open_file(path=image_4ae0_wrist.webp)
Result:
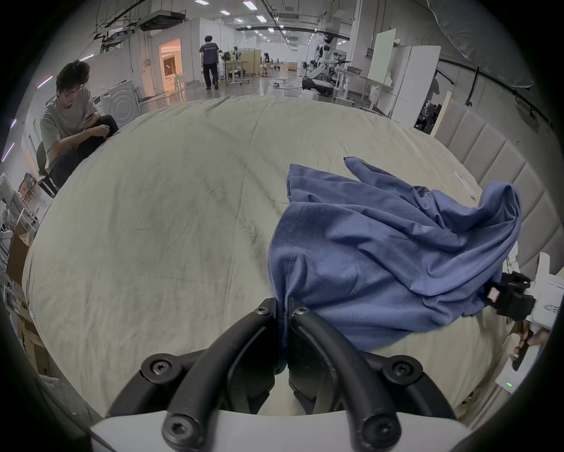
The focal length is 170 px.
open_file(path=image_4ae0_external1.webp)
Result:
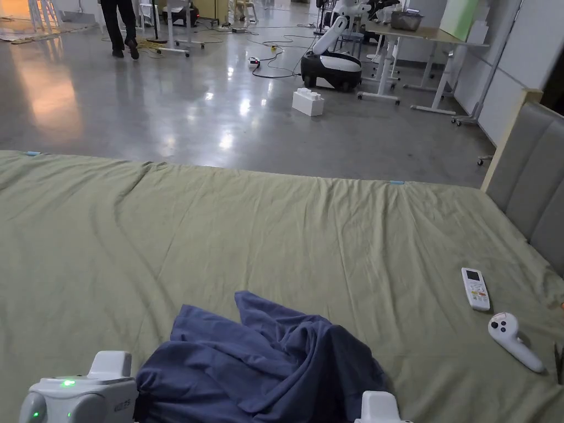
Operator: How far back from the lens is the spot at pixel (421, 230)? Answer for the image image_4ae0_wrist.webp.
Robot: From the look of it, the spot at pixel (421, 230) is 17.7 cm from the camera.
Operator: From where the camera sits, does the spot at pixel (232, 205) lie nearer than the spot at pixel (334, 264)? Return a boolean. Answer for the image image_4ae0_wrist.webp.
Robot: False
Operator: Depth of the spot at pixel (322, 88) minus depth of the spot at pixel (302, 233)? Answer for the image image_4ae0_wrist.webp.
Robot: How much farther the spot at pixel (322, 88) is than the spot at pixel (302, 233) from the camera: 253.4 cm.
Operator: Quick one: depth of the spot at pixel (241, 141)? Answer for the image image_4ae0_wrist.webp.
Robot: In camera coordinates, the spot at pixel (241, 141) has a depth of 34.5 cm.
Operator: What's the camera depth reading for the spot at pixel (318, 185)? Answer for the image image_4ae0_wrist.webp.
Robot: The camera is separated from the spot at pixel (318, 185) by 24.2 cm.
